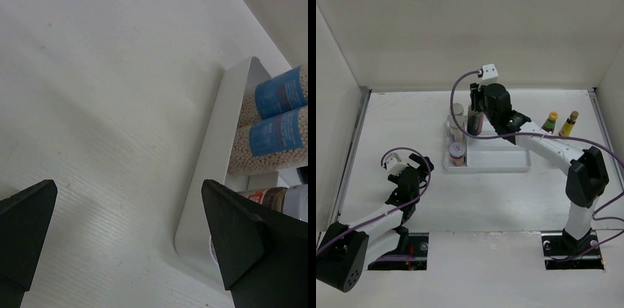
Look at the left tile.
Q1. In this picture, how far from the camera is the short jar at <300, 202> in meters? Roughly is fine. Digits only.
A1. 0.19

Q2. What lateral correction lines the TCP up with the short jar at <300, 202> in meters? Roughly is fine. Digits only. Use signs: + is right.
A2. 0.13

